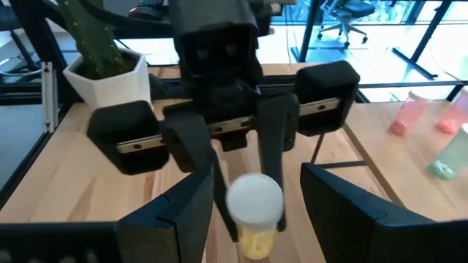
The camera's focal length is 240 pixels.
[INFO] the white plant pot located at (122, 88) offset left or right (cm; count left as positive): +23
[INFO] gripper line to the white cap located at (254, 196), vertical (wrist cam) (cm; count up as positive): -1
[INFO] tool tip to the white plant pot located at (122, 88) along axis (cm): 34
